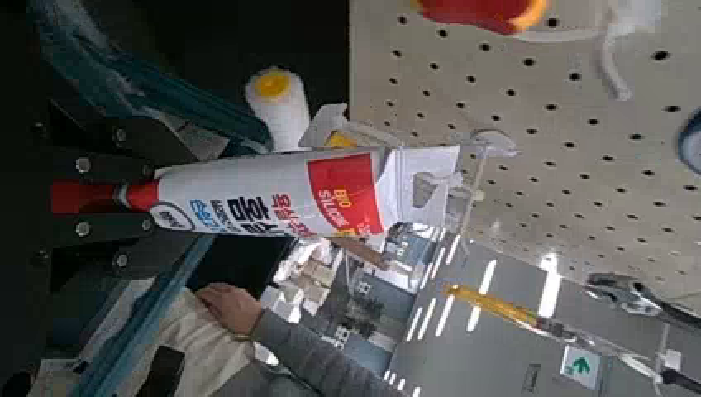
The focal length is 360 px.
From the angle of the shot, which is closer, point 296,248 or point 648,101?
point 648,101

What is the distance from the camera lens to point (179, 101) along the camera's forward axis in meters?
0.218

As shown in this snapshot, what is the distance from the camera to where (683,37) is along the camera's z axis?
7.06 inches

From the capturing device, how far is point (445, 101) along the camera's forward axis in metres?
0.288

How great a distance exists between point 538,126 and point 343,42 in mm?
170

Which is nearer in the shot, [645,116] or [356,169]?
[356,169]

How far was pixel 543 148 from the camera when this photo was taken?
11.21 inches

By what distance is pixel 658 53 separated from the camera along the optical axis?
7.68 inches

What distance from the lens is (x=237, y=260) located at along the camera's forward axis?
1.241m

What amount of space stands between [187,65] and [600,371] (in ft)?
9.509

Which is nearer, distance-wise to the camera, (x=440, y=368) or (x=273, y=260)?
(x=273, y=260)

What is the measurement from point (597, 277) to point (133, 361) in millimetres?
463

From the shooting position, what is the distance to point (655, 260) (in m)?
0.349

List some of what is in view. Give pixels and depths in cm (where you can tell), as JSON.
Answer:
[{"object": "white hook", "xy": [450, 172]}, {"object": "tube", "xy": [281, 191], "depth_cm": 9.0}]

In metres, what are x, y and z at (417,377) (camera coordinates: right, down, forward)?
(0.769, 2.090, 4.251)

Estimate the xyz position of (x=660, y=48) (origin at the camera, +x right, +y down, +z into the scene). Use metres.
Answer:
(0.162, -0.081, 0.188)

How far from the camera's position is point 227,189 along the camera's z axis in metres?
0.097

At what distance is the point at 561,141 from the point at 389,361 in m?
5.191
